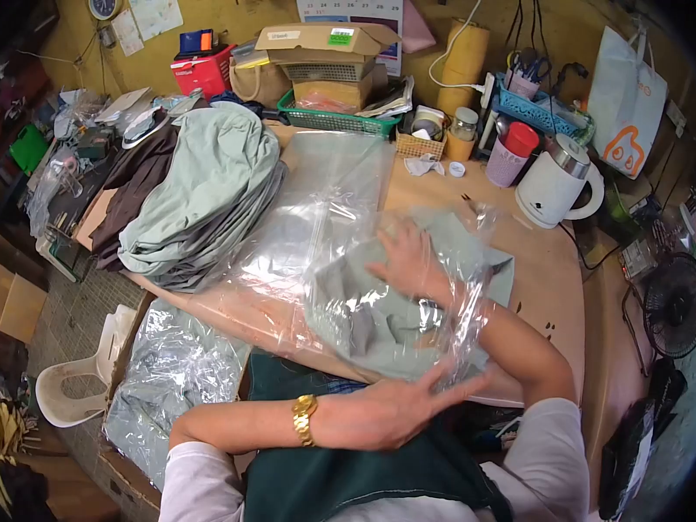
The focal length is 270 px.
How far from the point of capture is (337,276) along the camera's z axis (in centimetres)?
38.7

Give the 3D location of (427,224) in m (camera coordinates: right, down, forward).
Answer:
(0.131, -0.059, 0.424)

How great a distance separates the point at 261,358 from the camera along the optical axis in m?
0.509

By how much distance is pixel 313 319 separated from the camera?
1.062 feet

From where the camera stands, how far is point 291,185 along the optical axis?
22.36 inches

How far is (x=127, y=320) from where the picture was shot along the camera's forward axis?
755 mm

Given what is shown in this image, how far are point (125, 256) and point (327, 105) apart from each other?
593mm

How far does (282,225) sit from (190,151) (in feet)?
0.908

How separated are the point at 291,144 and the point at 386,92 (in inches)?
13.31

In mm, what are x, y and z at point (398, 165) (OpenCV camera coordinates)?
(126, -231, 617)

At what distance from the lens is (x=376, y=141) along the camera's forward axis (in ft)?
2.075

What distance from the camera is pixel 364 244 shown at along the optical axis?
476mm

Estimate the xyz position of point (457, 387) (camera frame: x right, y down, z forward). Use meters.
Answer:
(0.110, 0.126, 0.230)

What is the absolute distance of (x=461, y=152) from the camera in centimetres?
61.5

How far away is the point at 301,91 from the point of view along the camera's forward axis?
0.613m

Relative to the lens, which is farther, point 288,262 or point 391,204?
point 391,204

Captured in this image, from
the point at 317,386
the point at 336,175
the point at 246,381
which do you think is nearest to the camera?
the point at 317,386

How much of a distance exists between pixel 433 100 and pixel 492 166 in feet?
0.955

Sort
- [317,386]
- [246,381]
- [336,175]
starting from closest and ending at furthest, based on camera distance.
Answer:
[317,386] < [246,381] < [336,175]

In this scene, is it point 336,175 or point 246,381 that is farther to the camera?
point 336,175

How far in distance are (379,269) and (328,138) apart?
0.416 m

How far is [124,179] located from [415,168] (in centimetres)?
75.7

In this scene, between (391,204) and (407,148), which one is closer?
(391,204)
